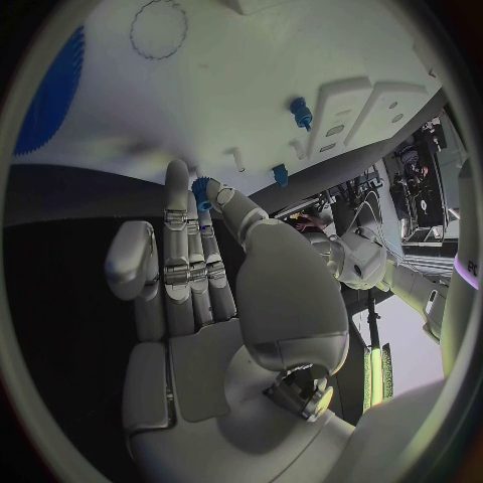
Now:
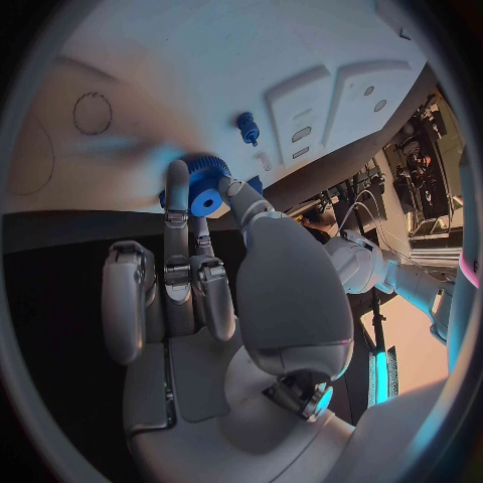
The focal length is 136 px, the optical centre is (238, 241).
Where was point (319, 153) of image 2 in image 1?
[339, 151]
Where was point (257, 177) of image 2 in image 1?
[282, 165]
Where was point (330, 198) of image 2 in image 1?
[329, 198]
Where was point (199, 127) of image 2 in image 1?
[261, 97]
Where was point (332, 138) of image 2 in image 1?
[354, 139]
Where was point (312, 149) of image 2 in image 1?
[337, 146]
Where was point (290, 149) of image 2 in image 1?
[321, 142]
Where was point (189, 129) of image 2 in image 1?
[252, 96]
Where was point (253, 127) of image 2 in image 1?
[308, 113]
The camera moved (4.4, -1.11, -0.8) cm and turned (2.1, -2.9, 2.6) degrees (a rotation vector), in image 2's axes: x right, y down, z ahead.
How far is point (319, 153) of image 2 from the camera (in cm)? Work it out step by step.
Same point in image 1: (339, 151)
Lens distortion: too large to triangulate
Estimated depth ≈ 18.0 cm
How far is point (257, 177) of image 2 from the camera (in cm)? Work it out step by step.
Same point in image 1: (282, 165)
Lens distortion: too large to triangulate
Estimated depth ≈ 19.1 cm
